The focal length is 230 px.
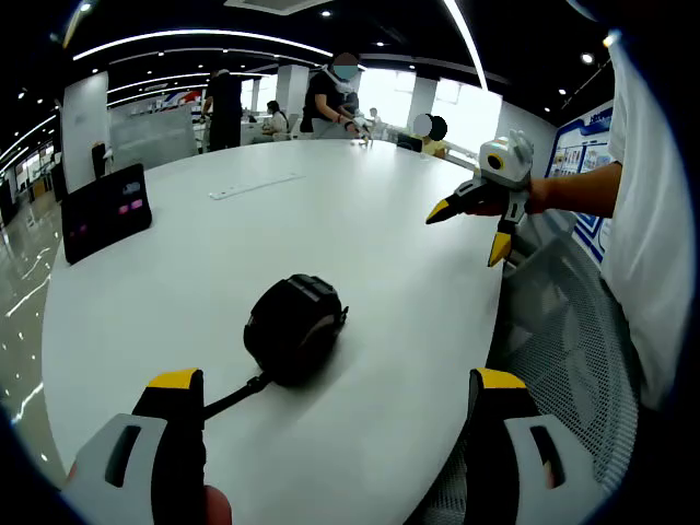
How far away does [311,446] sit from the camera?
0.488ft

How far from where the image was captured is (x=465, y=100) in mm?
3768

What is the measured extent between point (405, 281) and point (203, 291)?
0.28m

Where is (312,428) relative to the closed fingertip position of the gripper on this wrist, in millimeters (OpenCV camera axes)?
(-31, 82, 47)

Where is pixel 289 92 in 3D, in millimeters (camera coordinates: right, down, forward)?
(-1413, -4446, 4621)

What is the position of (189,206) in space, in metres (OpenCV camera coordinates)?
(-0.356, -0.136, 0.436)

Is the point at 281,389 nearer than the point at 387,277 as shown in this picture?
Yes

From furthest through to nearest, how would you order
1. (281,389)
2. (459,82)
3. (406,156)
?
(459,82) > (406,156) > (281,389)

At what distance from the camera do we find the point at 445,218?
1.111ft

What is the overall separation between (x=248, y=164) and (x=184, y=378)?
82.6cm

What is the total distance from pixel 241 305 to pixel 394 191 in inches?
23.05

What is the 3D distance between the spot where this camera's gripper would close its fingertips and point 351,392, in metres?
0.10

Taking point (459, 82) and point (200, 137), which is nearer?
point (200, 137)

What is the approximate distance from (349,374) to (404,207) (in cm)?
48.7

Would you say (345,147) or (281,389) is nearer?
(281,389)

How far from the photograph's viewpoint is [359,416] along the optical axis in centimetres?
17.8

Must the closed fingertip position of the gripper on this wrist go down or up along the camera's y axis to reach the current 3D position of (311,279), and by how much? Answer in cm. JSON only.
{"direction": "up", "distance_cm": 4.7}

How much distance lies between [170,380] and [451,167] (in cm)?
184.2

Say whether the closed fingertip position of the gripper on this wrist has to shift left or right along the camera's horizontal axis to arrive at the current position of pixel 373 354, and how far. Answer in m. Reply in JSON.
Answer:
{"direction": "right", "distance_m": 0.028}

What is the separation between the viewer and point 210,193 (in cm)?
50.2

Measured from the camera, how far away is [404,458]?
14.5 centimetres

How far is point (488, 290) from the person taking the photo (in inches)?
13.85

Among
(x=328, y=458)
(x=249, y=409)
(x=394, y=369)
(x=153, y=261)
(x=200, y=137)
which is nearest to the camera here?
(x=328, y=458)

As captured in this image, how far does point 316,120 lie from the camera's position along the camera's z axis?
4.885 feet

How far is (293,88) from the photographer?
4.61 metres

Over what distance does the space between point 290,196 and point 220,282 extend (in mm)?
320

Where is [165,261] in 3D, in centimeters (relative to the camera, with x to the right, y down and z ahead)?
(-28.0, -0.5, 28.5)
